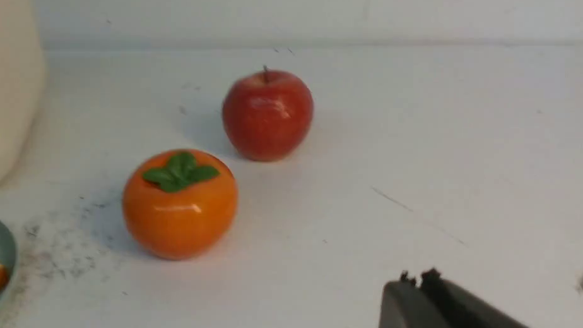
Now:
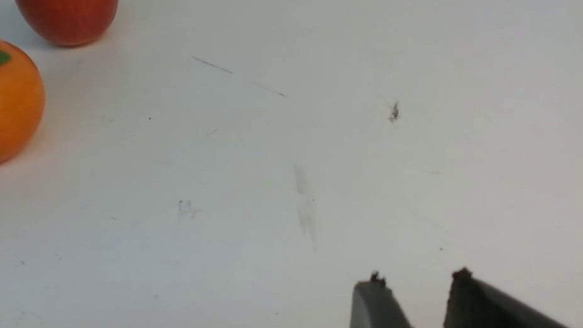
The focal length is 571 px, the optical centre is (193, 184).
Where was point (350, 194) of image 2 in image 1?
out of view
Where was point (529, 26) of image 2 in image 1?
out of view
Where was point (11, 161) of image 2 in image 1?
[196, 260]
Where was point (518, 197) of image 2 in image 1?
out of view
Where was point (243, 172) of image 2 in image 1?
hidden
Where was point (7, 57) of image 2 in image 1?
[215, 173]
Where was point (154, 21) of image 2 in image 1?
[340, 149]
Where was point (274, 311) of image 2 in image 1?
out of view
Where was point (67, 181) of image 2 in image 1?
[245, 290]
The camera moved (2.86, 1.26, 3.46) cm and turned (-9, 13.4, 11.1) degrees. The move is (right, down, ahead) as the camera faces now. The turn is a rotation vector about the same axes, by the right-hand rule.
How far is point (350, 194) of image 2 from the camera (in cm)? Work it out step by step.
In image 1: out of view, so can't triangulate
Depth by eye ~ 31.5 cm
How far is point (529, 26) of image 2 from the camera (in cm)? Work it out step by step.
In image 1: out of view, so can't triangulate
Depth by eye ~ 43.1 cm
